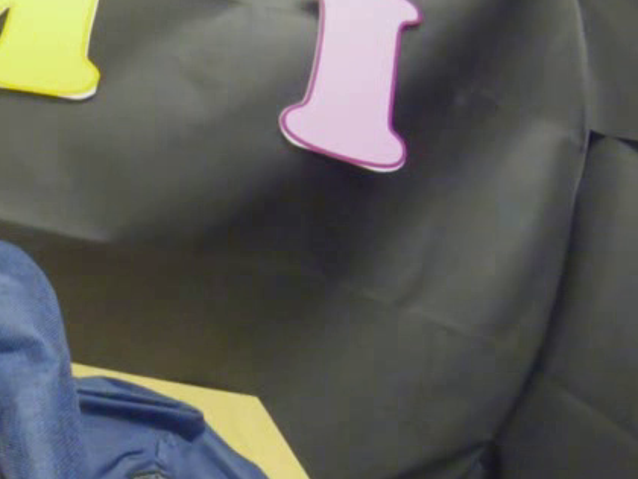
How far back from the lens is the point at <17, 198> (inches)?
19.5 inches
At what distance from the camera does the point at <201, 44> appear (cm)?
55.8 centimeters
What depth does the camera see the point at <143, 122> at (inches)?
21.3 inches
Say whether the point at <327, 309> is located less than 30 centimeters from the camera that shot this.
no
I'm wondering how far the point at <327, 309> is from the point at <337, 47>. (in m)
0.376 meters
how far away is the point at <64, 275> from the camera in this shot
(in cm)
52.8 centimeters
